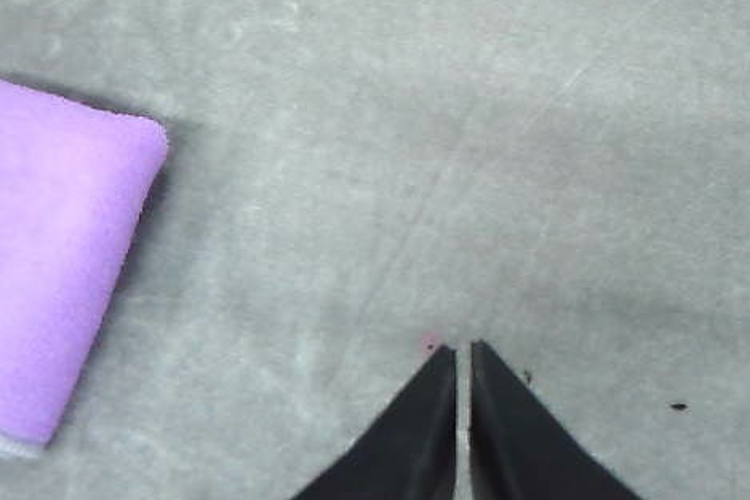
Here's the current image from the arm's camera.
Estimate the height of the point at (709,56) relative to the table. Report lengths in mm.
0 mm
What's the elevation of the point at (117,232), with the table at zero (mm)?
26 mm
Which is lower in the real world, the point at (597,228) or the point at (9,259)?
the point at (597,228)
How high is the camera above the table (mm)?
270 mm
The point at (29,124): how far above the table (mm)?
45 mm
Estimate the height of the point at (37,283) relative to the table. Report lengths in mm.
30 mm
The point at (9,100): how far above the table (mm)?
46 mm
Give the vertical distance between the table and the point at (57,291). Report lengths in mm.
28 mm
